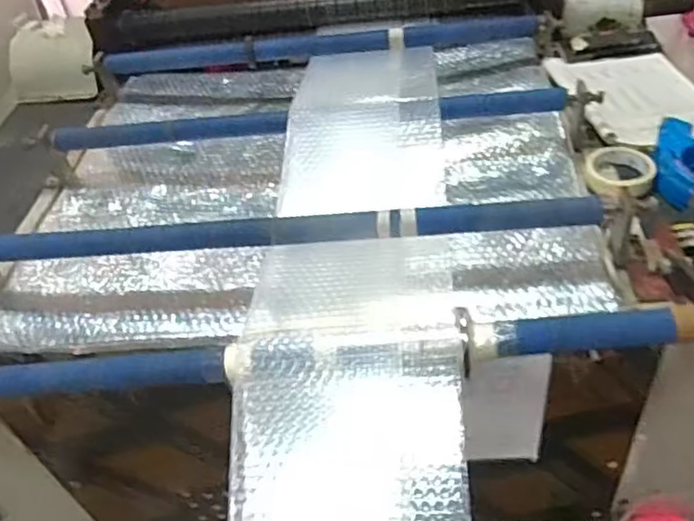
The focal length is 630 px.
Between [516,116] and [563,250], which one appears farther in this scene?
[516,116]

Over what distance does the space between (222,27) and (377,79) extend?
1.484 feet

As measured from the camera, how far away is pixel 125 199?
1.038 m

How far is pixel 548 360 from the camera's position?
0.821 m

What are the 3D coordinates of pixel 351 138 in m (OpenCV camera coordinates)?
(0.007, -0.177, 0.917)

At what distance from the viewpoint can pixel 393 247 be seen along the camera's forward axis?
838 mm

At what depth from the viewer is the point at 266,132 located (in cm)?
115.4

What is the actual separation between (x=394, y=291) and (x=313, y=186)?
0.646 feet

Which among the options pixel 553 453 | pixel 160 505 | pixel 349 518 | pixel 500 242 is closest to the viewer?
pixel 349 518

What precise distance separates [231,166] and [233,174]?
23 mm

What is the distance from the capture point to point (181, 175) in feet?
3.537

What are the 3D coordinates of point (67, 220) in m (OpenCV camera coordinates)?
(-0.437, -0.062, 1.014)

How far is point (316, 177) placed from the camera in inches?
35.04

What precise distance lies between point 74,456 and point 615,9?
1.313m

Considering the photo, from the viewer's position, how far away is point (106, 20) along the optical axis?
128.5 cm

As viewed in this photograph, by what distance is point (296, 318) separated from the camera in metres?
0.711

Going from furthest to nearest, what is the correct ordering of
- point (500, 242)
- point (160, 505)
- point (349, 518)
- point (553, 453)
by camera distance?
1. point (160, 505)
2. point (553, 453)
3. point (500, 242)
4. point (349, 518)

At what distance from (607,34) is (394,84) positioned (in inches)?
19.52

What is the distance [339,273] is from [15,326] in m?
0.436

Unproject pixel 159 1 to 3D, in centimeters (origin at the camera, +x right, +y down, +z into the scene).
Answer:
(-40.1, -55.7, 137.4)

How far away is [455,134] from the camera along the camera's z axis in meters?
1.038

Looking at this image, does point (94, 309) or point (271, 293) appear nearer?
point (271, 293)

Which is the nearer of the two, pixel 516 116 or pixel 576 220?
pixel 576 220
